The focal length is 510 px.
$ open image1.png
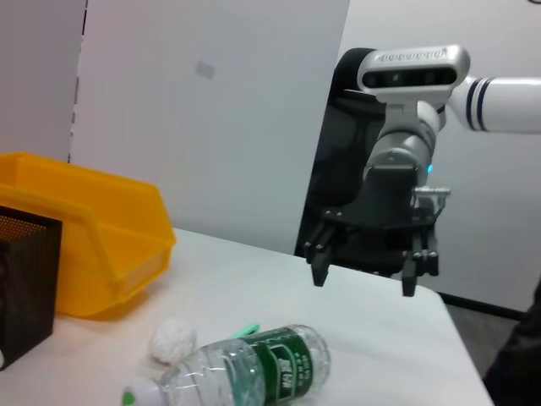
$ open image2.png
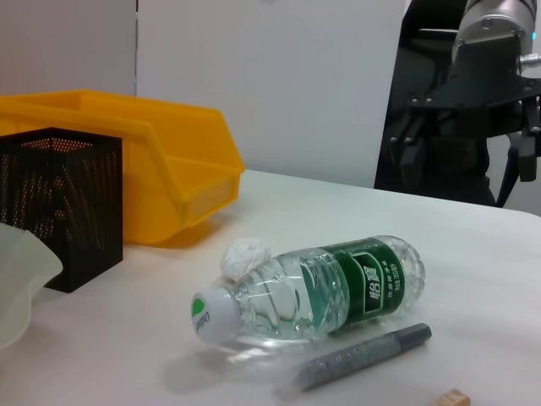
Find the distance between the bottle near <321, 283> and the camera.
13.2 inches
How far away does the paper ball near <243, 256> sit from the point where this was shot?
16.5 inches
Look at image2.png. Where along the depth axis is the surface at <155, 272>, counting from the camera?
17.3 inches
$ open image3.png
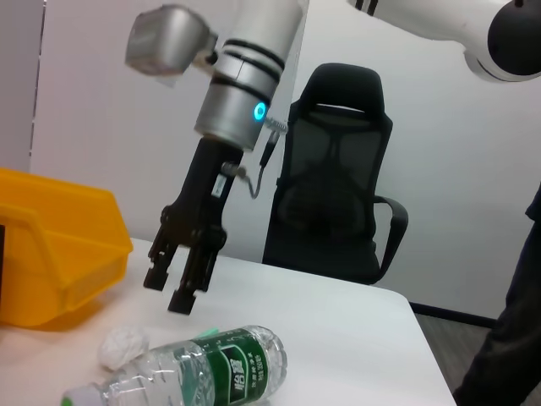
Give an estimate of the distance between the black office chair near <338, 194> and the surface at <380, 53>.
29.9 inches
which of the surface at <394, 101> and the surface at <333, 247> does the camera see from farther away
The surface at <394, 101>
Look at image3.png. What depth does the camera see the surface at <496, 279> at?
110.0 inches
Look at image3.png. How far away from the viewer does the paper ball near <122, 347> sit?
17.6 inches
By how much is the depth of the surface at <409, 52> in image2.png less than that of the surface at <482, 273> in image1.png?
25.3 inches
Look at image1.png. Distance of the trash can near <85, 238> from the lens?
18.8 inches
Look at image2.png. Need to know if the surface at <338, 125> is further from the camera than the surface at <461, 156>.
No
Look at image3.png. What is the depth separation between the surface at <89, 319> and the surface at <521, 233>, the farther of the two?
86.8 inches
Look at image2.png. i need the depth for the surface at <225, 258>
16.7 inches
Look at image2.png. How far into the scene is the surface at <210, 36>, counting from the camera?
31.1 inches
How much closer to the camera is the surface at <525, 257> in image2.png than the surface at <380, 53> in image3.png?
77.6 inches
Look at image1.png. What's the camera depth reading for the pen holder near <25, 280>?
16.4 inches
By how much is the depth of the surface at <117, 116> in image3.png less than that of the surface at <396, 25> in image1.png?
64.4 inches
